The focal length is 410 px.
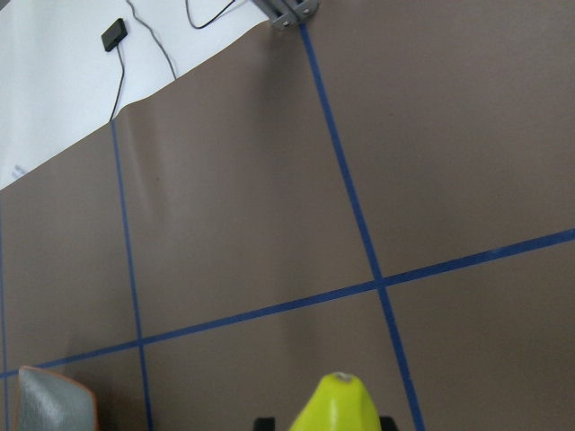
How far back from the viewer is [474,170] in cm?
43.5

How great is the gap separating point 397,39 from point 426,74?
2.36 inches

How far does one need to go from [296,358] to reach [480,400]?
0.206 meters

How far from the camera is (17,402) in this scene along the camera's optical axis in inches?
31.33

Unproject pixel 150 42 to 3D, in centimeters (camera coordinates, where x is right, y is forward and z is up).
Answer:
(-29.7, 89.7, 37.1)

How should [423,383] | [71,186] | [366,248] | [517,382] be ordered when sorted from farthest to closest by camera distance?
[71,186]
[366,248]
[423,383]
[517,382]

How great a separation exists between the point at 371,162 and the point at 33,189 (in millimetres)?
726

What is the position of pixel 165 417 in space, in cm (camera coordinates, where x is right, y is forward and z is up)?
(-17.8, 60.3, -29.6)

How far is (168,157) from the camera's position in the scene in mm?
667

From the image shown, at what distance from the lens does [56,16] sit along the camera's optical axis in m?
1.106

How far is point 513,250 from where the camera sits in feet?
1.335

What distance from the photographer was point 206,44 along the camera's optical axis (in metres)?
0.811

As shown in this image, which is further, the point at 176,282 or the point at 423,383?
the point at 176,282

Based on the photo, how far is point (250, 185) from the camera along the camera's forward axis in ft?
1.899

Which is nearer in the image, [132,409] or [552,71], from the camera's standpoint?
[552,71]

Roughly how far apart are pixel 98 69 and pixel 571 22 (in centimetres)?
93.9

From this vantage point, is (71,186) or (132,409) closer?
(132,409)

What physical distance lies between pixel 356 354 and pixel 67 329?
546 mm

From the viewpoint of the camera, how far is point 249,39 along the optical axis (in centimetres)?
61.3

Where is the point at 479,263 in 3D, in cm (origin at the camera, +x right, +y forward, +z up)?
(19.5, 42.1, -5.0)

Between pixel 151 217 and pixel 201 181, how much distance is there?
0.115m

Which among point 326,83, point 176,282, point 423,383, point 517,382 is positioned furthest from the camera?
point 176,282

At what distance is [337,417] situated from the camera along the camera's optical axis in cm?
12.3
